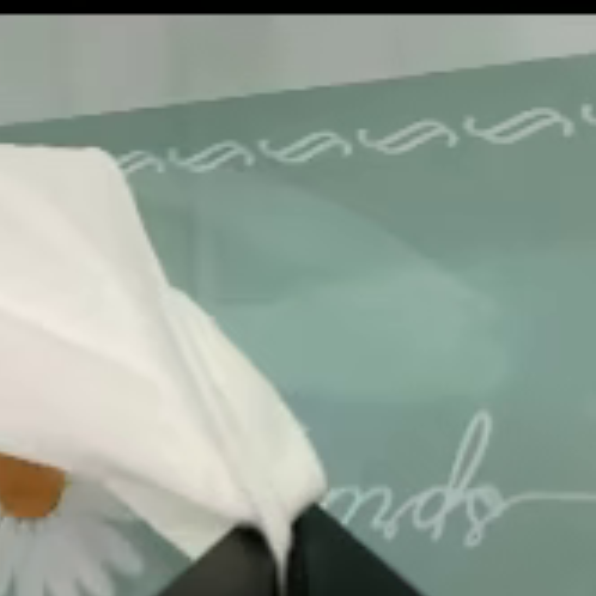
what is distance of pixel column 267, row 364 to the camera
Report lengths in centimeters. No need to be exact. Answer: 31 centimeters
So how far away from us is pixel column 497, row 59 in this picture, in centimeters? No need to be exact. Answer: 29 centimeters
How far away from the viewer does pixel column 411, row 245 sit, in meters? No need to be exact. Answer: 0.30 meters
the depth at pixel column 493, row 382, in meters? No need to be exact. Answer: 0.29 meters
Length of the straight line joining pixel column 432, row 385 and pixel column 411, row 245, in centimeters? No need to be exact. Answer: 5 centimeters
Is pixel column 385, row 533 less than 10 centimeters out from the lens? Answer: no
